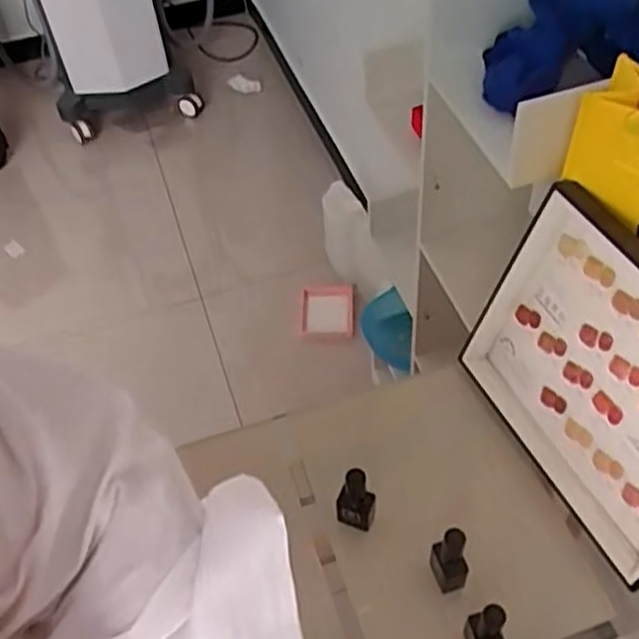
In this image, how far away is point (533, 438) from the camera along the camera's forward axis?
71.1cm

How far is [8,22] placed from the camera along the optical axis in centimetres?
236.7

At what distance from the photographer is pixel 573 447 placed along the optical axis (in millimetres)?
674

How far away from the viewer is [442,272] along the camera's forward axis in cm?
107.6

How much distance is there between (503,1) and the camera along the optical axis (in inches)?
31.40

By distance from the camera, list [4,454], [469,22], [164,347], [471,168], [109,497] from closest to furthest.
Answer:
[4,454] → [109,497] → [469,22] → [471,168] → [164,347]

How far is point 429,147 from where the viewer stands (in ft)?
2.955

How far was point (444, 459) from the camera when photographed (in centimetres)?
74.7

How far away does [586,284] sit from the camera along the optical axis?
64.3 cm

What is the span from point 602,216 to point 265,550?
16.47 inches

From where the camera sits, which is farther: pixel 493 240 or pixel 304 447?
pixel 493 240

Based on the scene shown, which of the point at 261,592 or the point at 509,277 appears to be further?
the point at 509,277

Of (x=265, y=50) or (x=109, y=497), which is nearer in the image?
(x=109, y=497)

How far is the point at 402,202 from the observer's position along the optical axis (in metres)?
1.184

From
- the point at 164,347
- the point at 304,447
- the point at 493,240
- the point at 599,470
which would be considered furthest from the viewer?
the point at 164,347

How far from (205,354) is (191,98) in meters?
0.742

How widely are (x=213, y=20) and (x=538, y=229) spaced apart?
195.4 centimetres

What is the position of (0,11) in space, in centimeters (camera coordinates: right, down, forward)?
(-99.8, -96.5, 233.4)

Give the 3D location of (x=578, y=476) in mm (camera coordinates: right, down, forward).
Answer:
(233, 141, 669)

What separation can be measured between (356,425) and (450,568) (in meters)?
0.178

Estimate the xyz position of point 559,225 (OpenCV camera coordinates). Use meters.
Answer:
(0.212, -0.083, 0.654)

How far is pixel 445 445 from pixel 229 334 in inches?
39.89

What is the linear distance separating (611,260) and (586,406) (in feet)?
0.447
